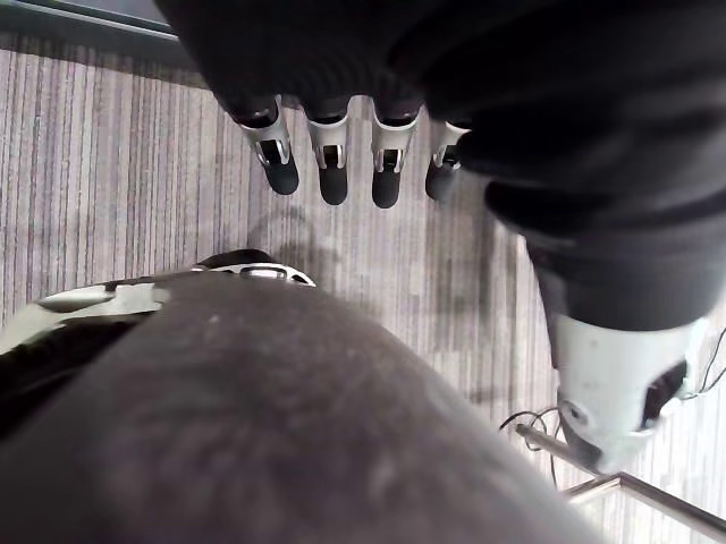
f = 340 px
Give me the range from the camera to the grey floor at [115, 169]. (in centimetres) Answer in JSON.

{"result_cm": 52.6}

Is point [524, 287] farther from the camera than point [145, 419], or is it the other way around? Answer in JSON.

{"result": "point [524, 287]"}

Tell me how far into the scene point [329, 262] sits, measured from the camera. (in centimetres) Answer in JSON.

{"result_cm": 65.5}

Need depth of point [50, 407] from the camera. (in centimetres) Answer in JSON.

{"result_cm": 6.8}

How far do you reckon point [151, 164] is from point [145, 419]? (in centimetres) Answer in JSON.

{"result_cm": 60.8}

